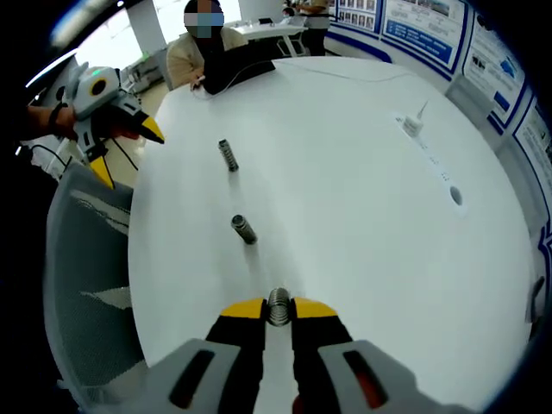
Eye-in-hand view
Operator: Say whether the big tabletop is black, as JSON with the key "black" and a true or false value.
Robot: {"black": false}
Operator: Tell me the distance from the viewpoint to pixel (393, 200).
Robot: 23.0 centimeters
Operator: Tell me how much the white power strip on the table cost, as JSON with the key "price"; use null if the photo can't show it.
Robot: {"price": null}
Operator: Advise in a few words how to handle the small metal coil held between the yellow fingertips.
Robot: Grip gently; avoid crushing it.
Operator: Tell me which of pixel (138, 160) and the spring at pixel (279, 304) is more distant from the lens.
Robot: Pixel (138, 160)
